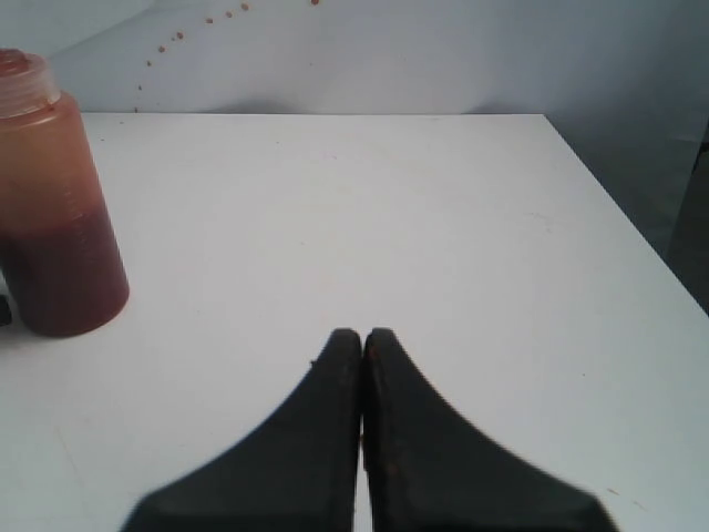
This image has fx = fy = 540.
- distance from camera to the surface at column 636, row 243: 47.3 centimeters
- distance camera to the surface at column 222, row 328: 37.6 centimeters
- closer to camera (the surface at column 222, row 191 vs the surface at column 624, row 74): the surface at column 222, row 191
- which farther the surface at column 424, row 114 or the surface at column 667, row 339: the surface at column 424, row 114
- distance from camera to the surface at column 166, row 101: 69.6 centimeters
- the surface at column 222, row 328 to the surface at column 624, row 74 dist: 58.5 centimeters
